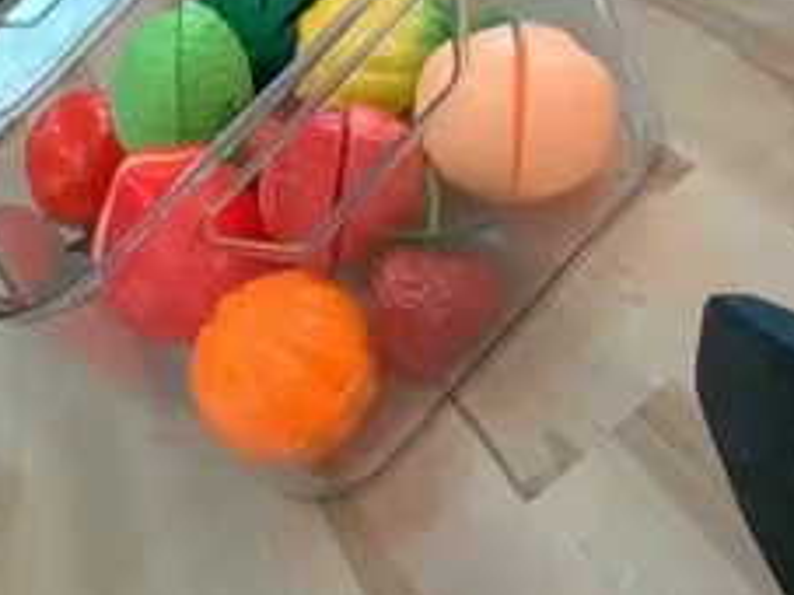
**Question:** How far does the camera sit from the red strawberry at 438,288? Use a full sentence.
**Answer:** In camera coordinates, the red strawberry at 438,288 has a depth of 287 mm.

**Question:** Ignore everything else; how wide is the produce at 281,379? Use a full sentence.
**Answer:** The breadth of the produce at 281,379 is about 46 mm.

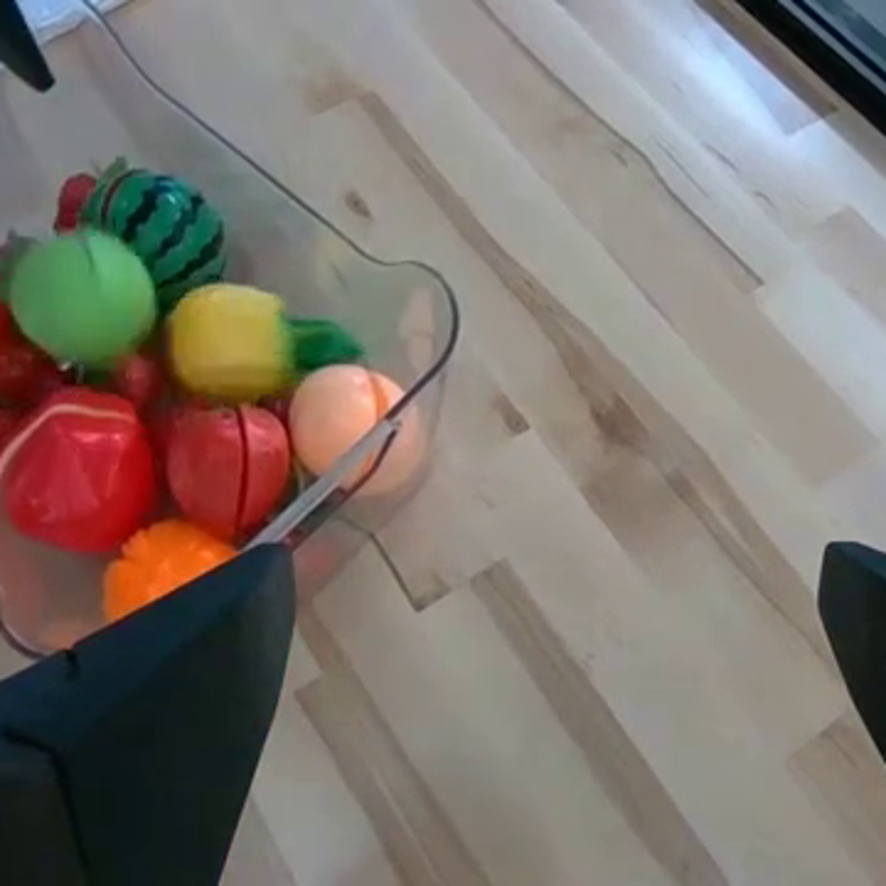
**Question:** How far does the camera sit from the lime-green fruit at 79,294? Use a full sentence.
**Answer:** In camera coordinates, the lime-green fruit at 79,294 has a depth of 305 mm.

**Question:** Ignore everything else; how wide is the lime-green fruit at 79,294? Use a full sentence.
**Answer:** The breadth of the lime-green fruit at 79,294 is about 51 mm.

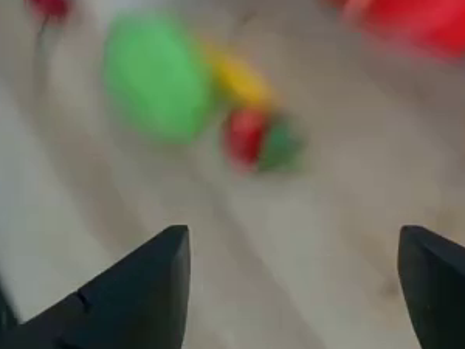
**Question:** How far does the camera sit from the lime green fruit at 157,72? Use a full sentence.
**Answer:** In camera coordinates, the lime green fruit at 157,72 has a depth of 232 mm.

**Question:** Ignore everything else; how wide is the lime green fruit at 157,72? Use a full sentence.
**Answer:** The breadth of the lime green fruit at 157,72 is about 51 mm.

